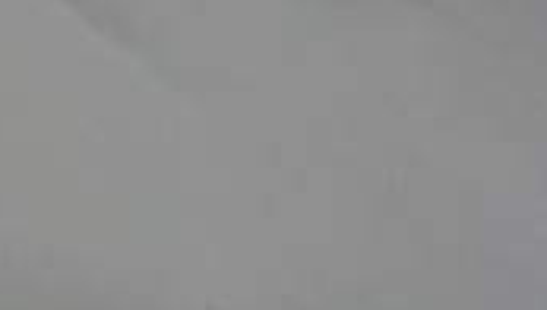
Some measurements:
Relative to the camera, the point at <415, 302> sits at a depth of 19.4 cm.
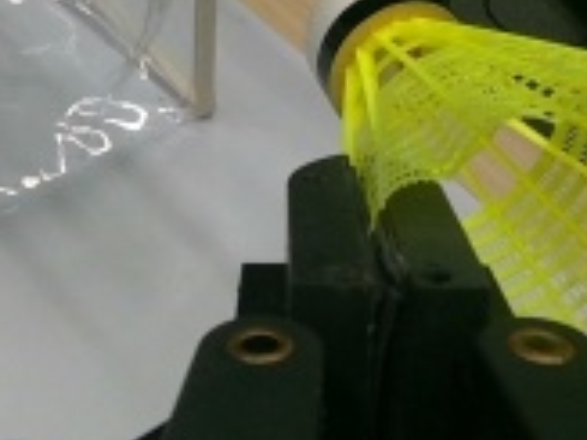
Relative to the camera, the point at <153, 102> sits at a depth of 38.4 cm.
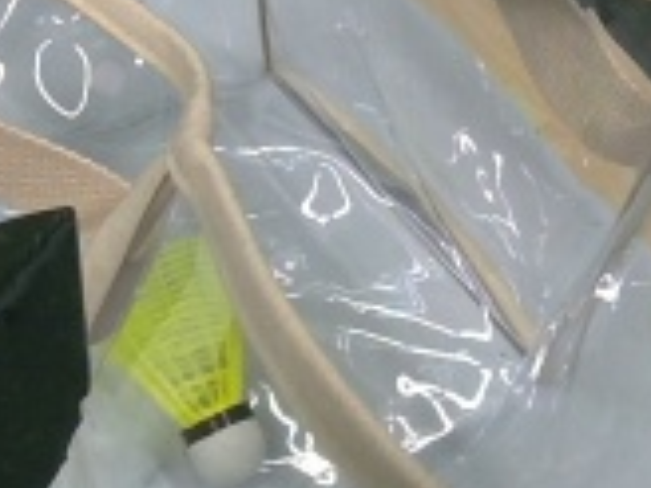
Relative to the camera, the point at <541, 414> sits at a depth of 33.4 cm.
